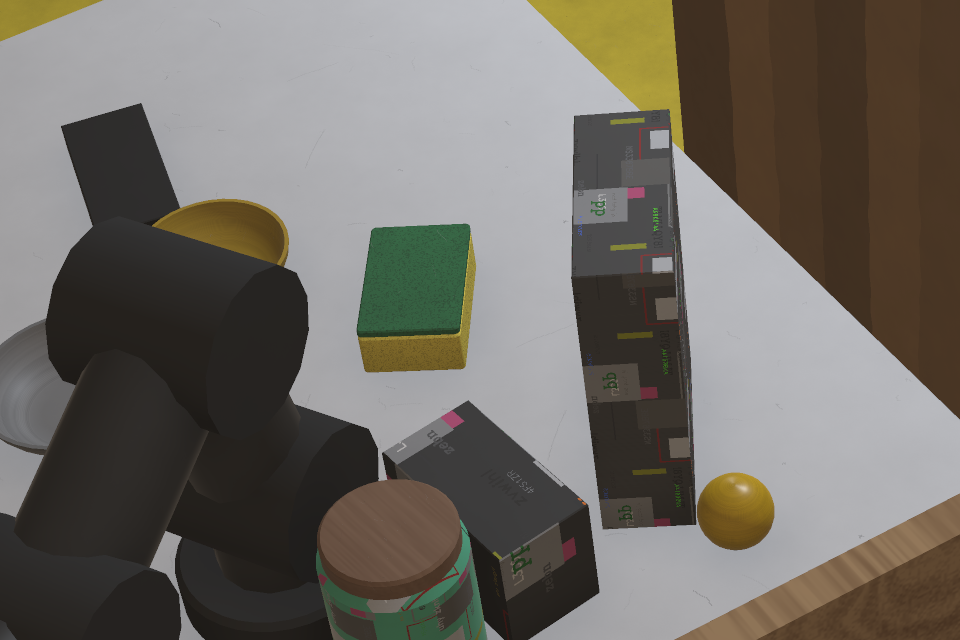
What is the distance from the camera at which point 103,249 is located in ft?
4.59

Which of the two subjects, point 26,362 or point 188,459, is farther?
point 26,362

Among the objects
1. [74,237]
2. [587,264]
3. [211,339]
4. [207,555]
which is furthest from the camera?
[74,237]

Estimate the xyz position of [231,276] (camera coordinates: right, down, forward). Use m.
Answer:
(-0.132, -0.023, 1.371)

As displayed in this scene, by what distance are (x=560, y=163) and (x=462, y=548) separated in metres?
0.49

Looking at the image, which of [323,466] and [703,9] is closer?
[323,466]

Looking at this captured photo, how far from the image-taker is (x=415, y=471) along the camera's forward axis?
61.19 inches

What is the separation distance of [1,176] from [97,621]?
2.316ft

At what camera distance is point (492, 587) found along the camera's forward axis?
5.004 ft

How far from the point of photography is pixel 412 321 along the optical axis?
5.621ft

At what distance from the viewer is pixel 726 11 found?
7.631 ft

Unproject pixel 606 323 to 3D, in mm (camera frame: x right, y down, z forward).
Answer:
(73, 2, 1489)

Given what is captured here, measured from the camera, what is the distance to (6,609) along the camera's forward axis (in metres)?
1.32

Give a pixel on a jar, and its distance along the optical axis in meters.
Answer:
[398,566], 1.430 meters

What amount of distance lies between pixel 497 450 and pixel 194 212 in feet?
1.27

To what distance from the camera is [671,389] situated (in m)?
1.52

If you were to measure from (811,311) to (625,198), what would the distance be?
10.62 inches

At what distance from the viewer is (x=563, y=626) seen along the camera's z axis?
1557mm
